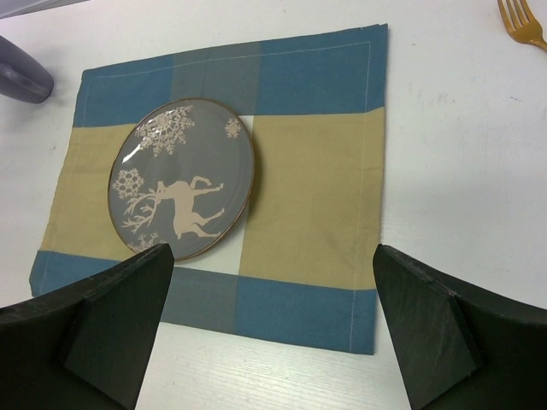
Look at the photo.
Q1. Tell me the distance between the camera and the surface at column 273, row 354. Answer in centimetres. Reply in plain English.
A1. The surface at column 273, row 354 has a depth from the camera of 34.8 cm.

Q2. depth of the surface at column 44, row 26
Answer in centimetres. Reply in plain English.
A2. The z-distance from the camera to the surface at column 44, row 26 is 62.3 cm.

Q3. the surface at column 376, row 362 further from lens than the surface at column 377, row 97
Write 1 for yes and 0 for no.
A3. 0

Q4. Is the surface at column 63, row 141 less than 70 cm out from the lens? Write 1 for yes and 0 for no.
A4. 1

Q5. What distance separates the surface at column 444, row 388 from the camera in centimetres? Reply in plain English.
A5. The surface at column 444, row 388 appears at a camera distance of 8.6 cm.

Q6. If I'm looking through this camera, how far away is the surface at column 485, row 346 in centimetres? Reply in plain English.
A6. From the viewpoint of this photo, the surface at column 485, row 346 is 6.9 cm away.

